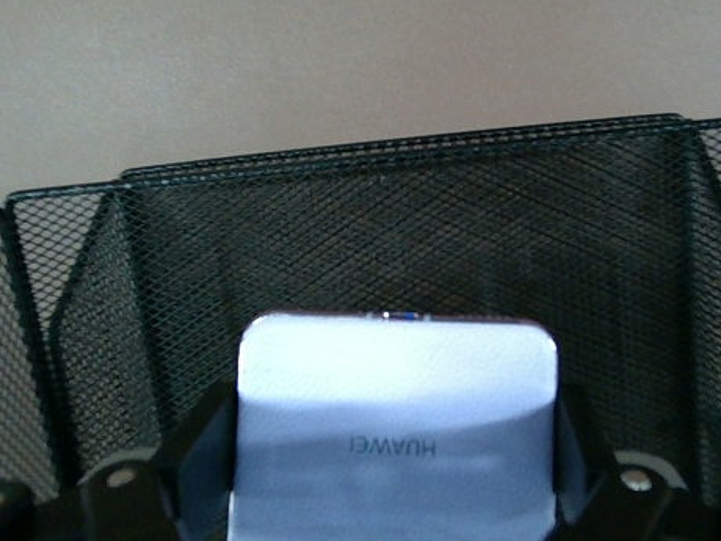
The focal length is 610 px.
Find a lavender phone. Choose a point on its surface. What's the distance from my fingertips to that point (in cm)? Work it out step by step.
Where the fingertips would meet: pixel (402, 406), depth: about 16.4 cm
Lavender phone: pixel (392, 411), depth: about 13.7 cm
Ahead = object depth - fingertip depth = 13.7 - 16.4 = -2.7 cm
Right of the fingertips: about -0.1 cm
Down from the fingertips: about -0.9 cm
Total distance = sqrt(ahead^2 + right^2 + down^2) = sqrt((-2.7)^2 + (-0.1)^2 + (-0.9)^2) = 2.8 cm
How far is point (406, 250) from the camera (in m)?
0.263
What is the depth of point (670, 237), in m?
0.263
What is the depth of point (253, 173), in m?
0.257
